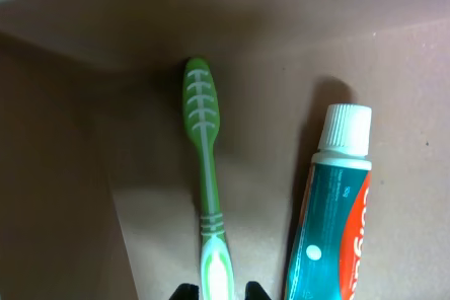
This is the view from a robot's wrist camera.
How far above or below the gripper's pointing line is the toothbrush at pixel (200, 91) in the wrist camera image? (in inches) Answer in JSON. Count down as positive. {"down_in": -2.0}
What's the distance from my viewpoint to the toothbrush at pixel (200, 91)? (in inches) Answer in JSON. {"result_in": 4.3}
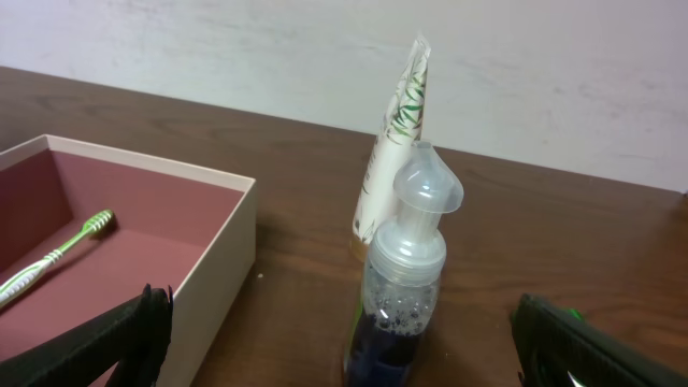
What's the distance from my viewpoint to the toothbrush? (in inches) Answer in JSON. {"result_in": 10.1}
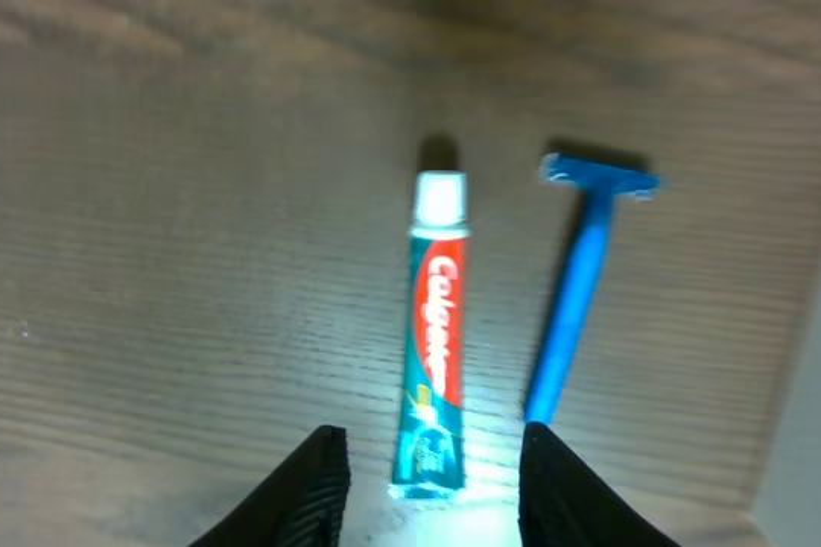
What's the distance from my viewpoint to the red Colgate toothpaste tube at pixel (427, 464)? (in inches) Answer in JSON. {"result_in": 8.3}
